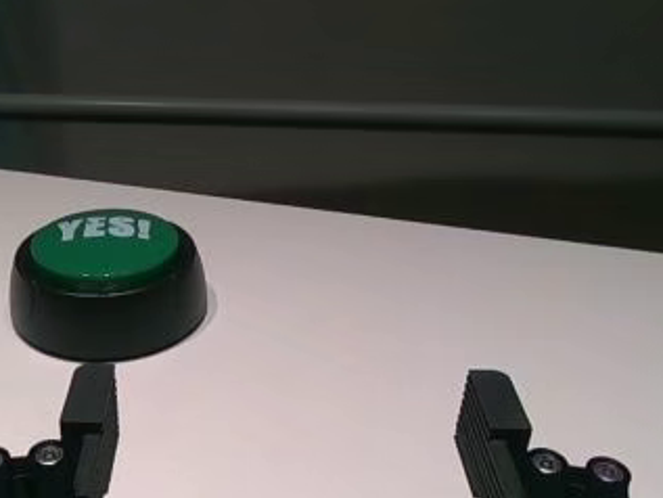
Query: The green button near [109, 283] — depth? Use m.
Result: Depth: 0.324 m.
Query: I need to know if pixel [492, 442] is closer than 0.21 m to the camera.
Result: Yes.
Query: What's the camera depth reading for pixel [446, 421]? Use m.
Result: 0.320 m, roughly.
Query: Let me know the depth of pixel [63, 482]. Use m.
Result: 0.133 m.
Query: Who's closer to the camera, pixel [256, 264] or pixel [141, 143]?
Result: Pixel [256, 264] is closer to the camera.
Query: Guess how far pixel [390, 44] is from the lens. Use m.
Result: Around 0.884 m.
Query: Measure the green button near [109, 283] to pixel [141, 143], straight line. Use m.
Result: 0.652 m or so.
